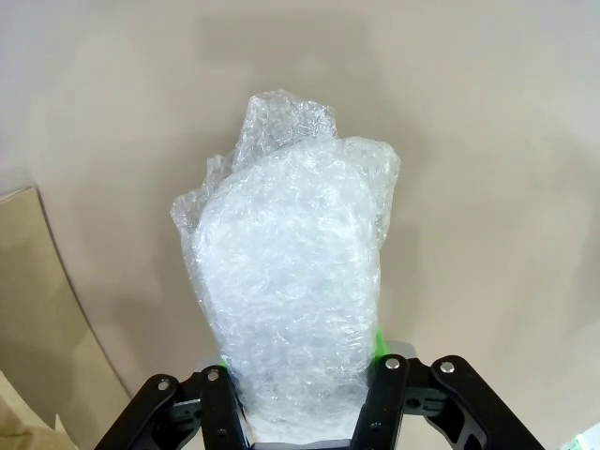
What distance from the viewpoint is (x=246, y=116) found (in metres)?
0.143

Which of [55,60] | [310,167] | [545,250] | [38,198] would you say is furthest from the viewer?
[545,250]

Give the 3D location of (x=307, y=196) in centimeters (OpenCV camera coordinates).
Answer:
(0.1, -0.9, 8.8)

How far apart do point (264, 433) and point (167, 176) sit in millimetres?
124

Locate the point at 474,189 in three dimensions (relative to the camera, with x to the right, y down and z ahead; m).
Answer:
(0.093, -0.022, 0.167)

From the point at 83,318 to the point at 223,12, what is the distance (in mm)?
193

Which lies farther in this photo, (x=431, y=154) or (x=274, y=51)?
(x=431, y=154)

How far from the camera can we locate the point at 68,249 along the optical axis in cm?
16.6

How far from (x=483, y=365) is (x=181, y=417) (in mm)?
219

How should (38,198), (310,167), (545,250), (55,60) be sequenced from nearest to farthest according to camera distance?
(310,167) < (55,60) < (38,198) < (545,250)

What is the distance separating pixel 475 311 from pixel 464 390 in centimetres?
13.1

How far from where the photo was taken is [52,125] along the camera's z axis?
5.52 inches

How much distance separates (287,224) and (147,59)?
0.114m

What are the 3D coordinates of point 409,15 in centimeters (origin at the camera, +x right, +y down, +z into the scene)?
(5.1, -10.2, 13.4)

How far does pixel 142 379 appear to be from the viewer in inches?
7.99

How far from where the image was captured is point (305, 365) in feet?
0.334

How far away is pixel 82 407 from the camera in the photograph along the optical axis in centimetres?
15.3

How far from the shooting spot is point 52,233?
0.530 ft

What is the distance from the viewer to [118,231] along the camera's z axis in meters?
0.164

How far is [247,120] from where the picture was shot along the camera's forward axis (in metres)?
0.142

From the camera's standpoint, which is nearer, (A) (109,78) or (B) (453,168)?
(A) (109,78)

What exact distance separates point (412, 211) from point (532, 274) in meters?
0.107
